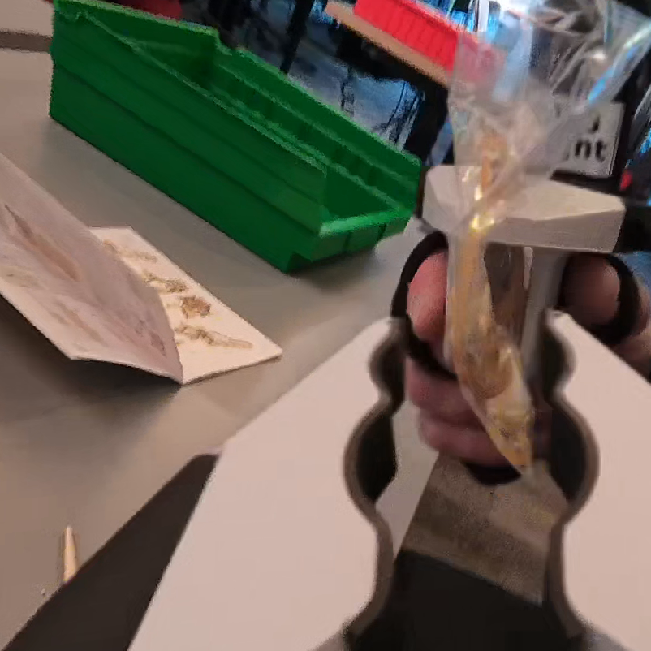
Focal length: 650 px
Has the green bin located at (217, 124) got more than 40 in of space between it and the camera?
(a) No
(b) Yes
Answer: (a)
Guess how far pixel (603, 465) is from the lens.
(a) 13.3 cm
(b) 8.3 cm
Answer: (b)
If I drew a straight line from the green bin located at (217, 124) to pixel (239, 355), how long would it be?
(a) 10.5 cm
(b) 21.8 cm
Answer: (b)
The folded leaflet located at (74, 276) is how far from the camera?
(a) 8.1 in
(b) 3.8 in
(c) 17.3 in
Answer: (c)
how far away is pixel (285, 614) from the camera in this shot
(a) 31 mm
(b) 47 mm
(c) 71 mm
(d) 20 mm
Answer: (c)
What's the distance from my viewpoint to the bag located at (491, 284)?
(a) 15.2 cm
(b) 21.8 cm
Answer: (a)
